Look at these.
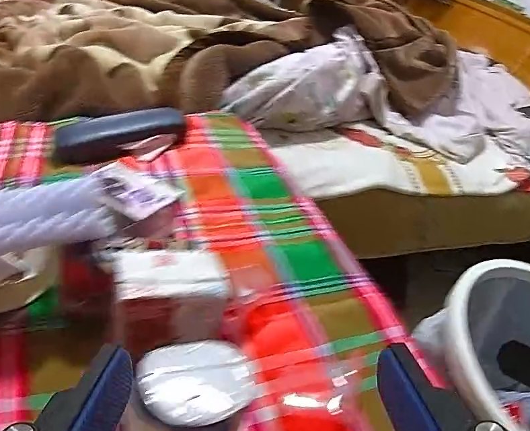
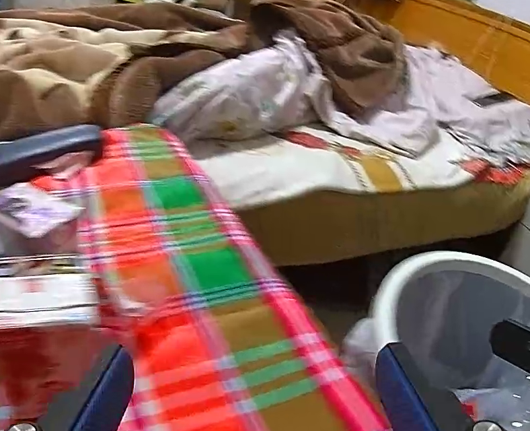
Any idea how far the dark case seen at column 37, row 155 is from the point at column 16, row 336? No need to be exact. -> 26 centimeters.
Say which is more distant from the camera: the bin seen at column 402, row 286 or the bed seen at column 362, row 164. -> The bed.
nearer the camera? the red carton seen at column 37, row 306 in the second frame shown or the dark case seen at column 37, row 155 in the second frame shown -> The red carton.
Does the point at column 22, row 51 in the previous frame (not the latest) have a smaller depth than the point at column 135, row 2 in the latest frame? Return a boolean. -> True
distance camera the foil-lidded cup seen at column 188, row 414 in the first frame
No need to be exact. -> 15 centimeters.
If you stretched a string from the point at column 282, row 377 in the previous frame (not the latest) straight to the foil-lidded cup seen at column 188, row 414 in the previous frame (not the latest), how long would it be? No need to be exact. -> 10 centimeters.
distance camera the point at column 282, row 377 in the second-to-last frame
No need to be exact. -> 23 centimeters.
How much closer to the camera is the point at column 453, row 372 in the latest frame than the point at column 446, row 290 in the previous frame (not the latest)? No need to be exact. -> 67 centimeters.
